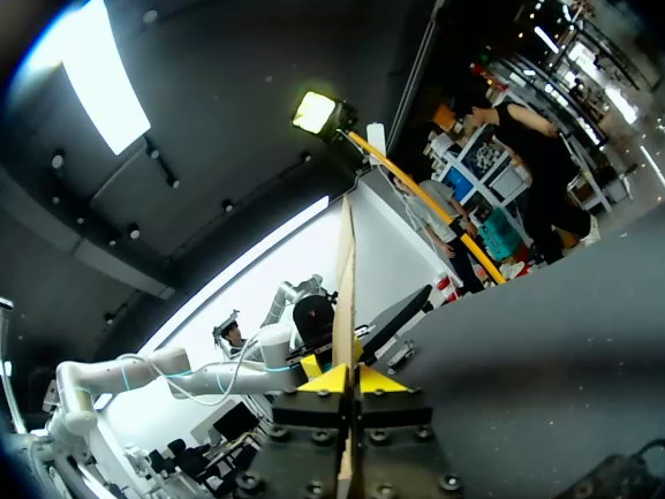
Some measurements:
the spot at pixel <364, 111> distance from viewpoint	3220 millimeters
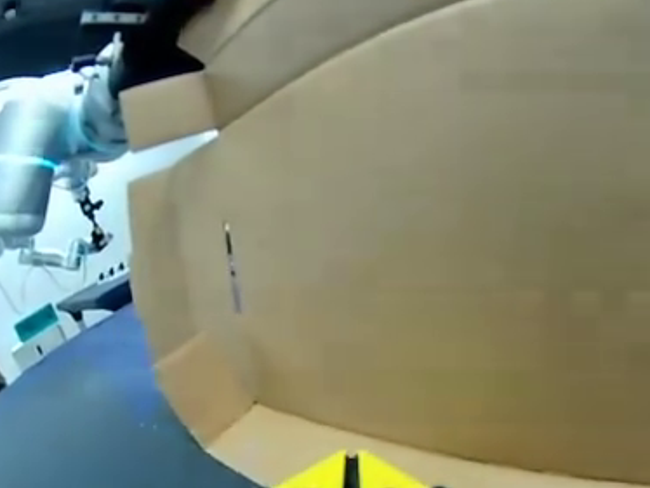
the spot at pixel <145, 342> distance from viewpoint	347 millimeters
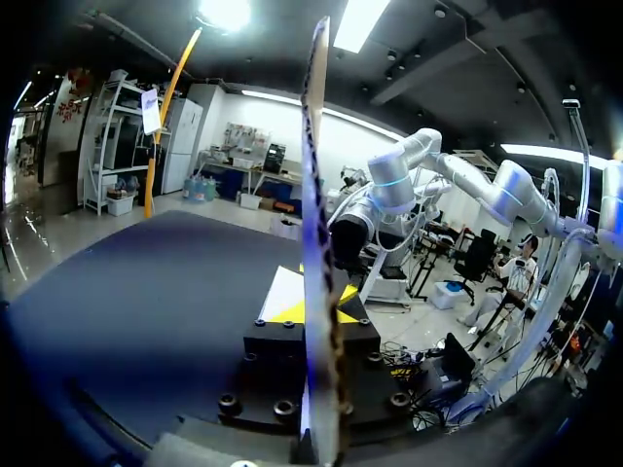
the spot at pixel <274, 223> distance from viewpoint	2549 millimeters
